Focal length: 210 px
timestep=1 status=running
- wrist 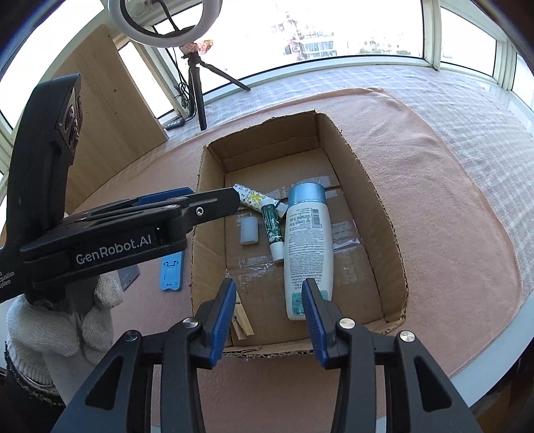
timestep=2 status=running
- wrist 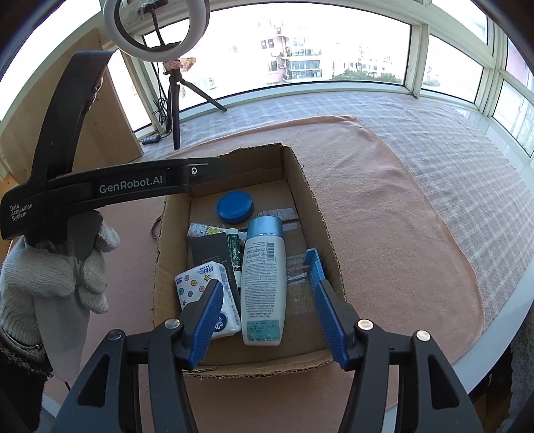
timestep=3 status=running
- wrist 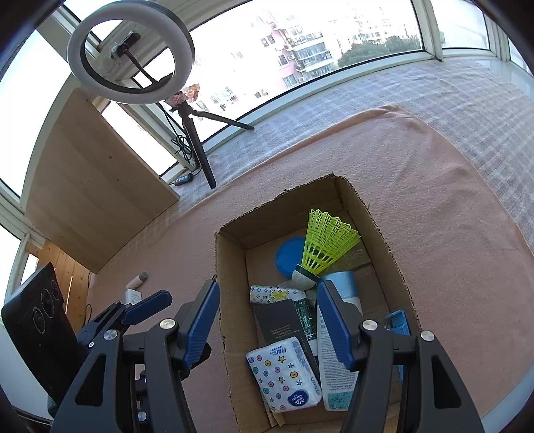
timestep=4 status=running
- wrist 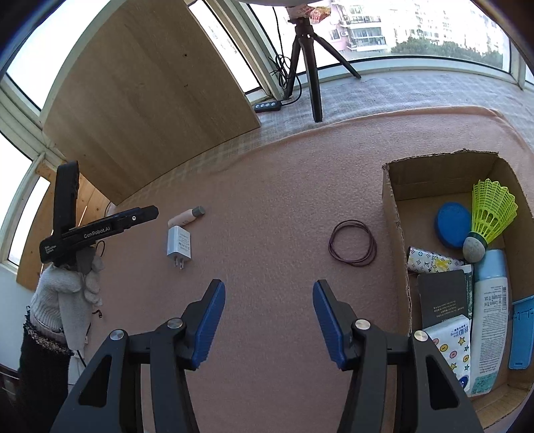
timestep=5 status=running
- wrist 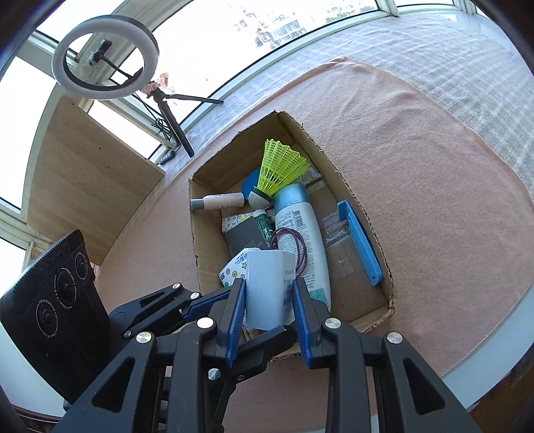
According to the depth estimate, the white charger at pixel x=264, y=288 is 4.5 inches from the camera.
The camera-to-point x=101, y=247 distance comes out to 23.4 inches.
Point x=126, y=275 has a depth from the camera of 18.0 inches.
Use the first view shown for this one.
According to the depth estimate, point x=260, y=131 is 10.0 inches from the camera.
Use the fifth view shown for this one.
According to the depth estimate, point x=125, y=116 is 15.5 inches from the camera.
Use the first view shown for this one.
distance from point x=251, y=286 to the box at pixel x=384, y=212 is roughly 5.9 inches
